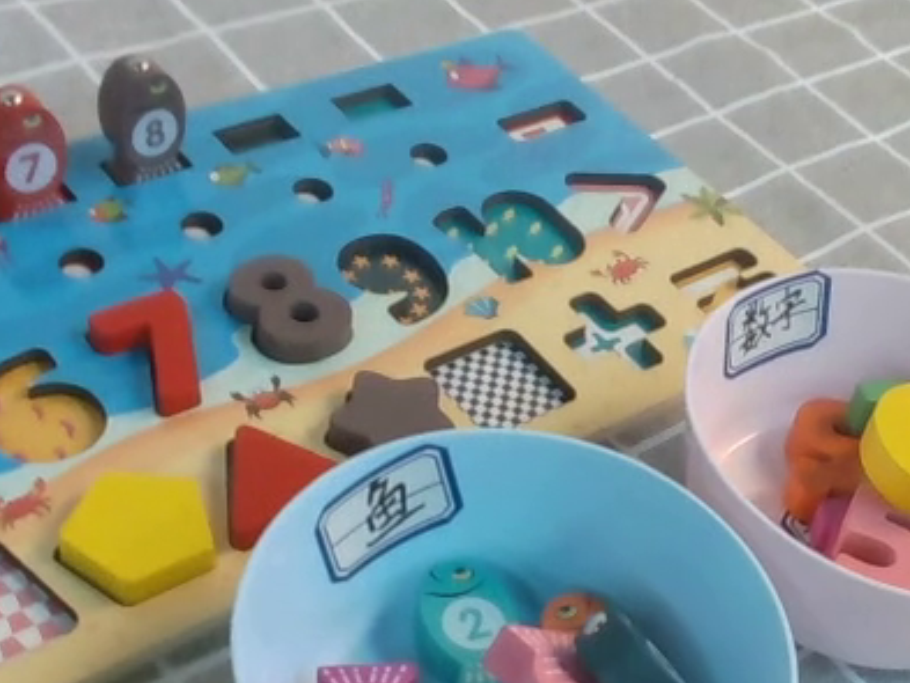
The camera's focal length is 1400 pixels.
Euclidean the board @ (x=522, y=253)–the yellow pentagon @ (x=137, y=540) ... 16cm.
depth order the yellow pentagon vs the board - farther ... The board.
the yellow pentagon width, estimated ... 3cm.
